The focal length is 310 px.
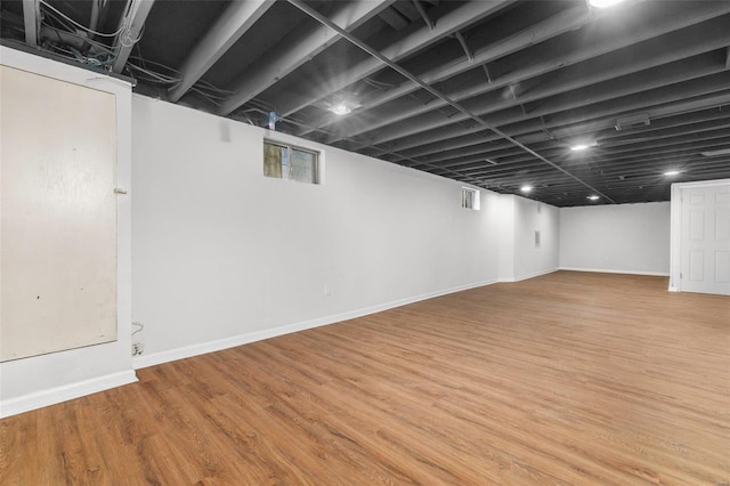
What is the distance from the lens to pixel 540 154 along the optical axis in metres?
5.41

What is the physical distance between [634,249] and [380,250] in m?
11.0

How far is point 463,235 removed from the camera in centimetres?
762

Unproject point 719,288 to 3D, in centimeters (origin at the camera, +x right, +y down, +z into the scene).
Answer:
(804, 102, 707)

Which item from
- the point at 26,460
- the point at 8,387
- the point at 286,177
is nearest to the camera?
the point at 26,460

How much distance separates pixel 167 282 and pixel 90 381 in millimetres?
1007

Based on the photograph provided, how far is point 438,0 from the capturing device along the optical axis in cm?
212

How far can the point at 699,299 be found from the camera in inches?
256

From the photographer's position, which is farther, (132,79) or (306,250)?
(306,250)

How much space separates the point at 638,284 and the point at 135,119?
38.5 ft

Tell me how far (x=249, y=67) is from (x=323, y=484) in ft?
11.1

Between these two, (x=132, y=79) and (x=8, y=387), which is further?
(x=132, y=79)

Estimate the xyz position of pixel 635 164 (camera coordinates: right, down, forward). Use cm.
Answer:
(522, -151, 600)

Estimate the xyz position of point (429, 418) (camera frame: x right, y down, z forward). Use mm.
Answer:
(446, 1212, 2154)

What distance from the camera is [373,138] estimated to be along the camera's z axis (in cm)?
477

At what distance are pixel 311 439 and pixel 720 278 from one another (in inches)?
387

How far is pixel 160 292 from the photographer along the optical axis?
315cm

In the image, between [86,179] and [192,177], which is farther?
[192,177]

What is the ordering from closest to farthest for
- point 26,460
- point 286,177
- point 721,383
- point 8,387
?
1. point 26,460
2. point 8,387
3. point 721,383
4. point 286,177

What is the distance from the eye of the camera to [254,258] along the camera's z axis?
12.6 feet

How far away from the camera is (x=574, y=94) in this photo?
3.38 metres

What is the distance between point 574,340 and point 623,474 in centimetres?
256

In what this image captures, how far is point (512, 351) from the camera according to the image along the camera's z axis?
345cm
